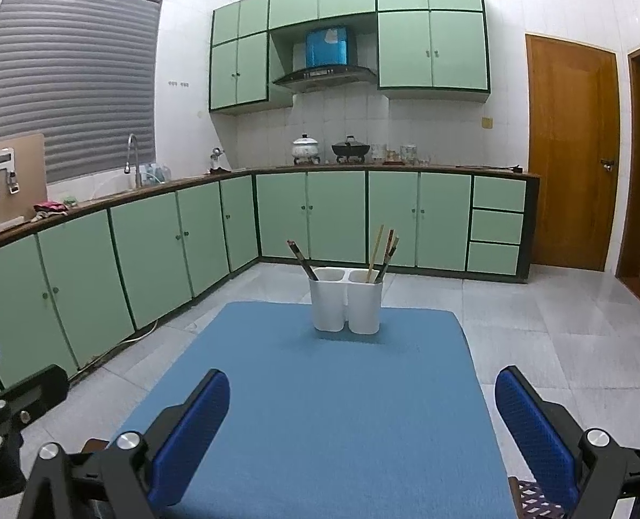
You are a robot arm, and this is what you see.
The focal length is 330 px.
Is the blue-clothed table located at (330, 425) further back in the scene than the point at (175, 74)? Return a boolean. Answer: false
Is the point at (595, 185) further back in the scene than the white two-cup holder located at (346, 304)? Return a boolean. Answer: true
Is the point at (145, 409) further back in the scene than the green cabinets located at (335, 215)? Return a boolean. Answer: false
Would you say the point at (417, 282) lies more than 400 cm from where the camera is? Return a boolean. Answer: false
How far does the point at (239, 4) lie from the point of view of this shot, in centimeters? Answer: about 225.5 cm
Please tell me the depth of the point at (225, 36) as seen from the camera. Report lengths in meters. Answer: about 2.403 m
